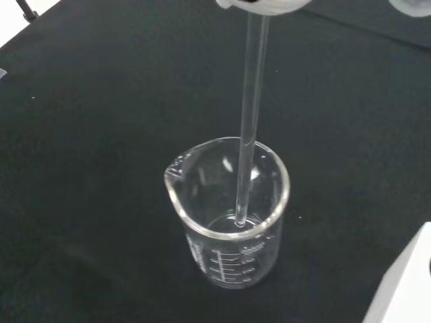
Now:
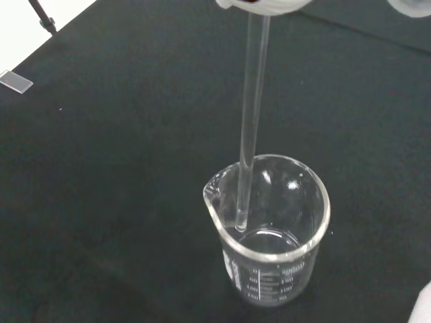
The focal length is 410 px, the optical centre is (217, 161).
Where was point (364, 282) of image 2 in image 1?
[331, 266]
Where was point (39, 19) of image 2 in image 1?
[22, 12]
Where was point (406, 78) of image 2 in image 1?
[379, 66]
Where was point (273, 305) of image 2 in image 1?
[238, 286]
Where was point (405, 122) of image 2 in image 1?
[377, 109]
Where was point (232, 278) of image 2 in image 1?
[197, 261]
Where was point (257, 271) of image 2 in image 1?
[217, 251]
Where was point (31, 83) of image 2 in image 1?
[5, 72]
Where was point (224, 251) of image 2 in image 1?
[187, 234]
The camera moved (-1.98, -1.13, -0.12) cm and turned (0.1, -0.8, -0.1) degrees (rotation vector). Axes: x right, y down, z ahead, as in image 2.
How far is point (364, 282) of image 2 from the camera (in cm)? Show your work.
Same point in image 1: (331, 266)
Lens distortion: small
Without the rotation = (331, 266) rotated by (-0.1, 0.8, 0.1) degrees = (337, 267)
Parallax in x = 337 - 364 = -27 px
Pixels from centre = 337 - 217 = 120 px
Depth = (focal length × move right - pixels from centre × move ahead) / parallax = (410 × (-1.98) - 120 × (-0.12)) / (-27) = (-811.8 - (-14.4)) / (-27) = -797.4 / (-27) = 29.5 cm
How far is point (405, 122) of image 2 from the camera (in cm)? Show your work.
Same point in image 1: (377, 109)
Lens distortion: small
Without the rotation = (377, 109) rotated by (-0.1, 0.8, 0.1) degrees = (384, 110)
Parallax in x = 384 - 405 = -21 px
Pixels from centre = 384 - 217 = 167 px
Depth = (focal length × move right - pixels from centre × move ahead) / parallax = (410 × (-1.98) - 167 × (-0.12)) / (-21) = (-811.8 - (-20.04)) / (-21) = -791.76 / (-21) = 37.7 cm
